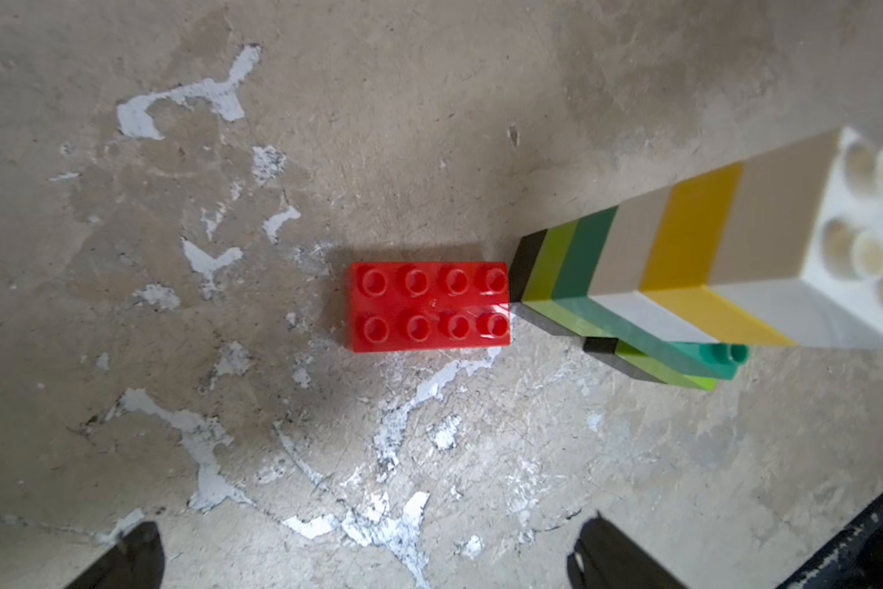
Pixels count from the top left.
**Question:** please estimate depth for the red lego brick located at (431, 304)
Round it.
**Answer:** It's about 6 inches away.

